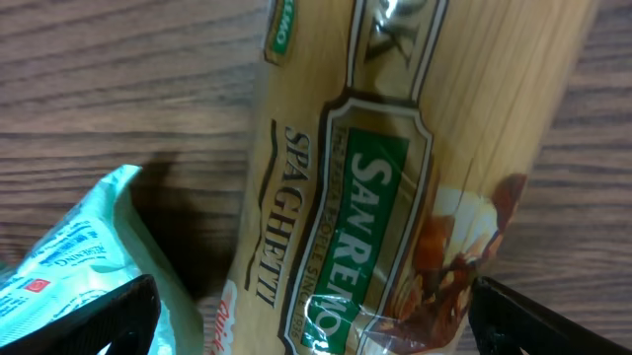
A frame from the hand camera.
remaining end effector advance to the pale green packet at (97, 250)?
1.1 cm.
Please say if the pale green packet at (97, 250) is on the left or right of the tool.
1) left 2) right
1
